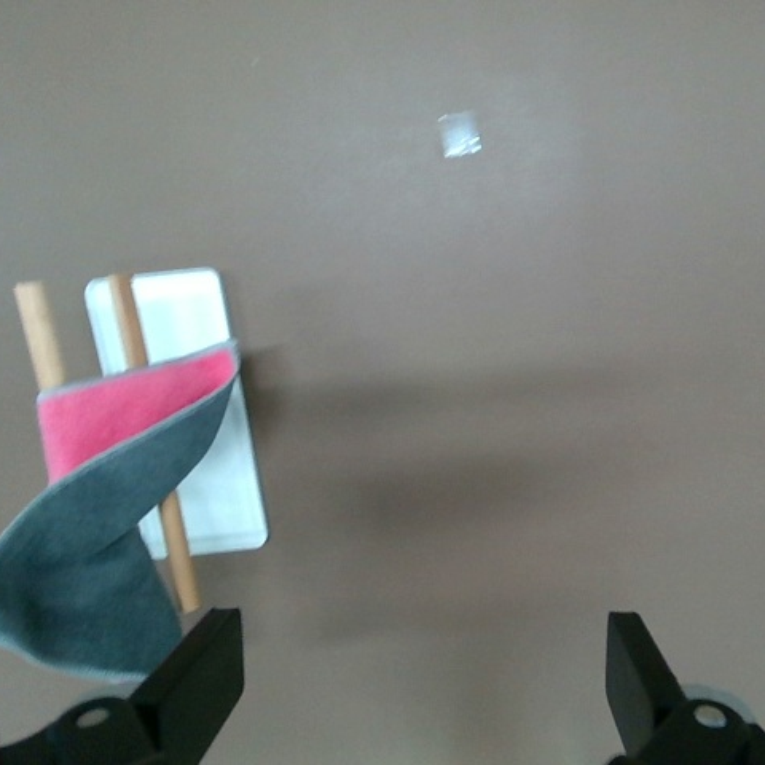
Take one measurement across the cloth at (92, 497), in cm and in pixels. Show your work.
Actual span ≈ 17.8 cm
Edge pixels: (56, 668), (118, 375)
Apparent span = √((118 - 56)² + (668 - 375)²) = 299 px
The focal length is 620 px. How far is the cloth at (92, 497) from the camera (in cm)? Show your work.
Distance from the camera = focal length · actual span / apparent span = 620 · 17.8 / 299 = 36.9 cm
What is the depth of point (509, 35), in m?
0.47
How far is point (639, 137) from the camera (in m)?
0.48
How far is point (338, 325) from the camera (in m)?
0.51
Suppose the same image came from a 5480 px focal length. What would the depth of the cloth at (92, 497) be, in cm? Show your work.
Distance from the camera = focal length · actual span / apparent span = 5480 · 17.8 / 299 = 326.2 cm
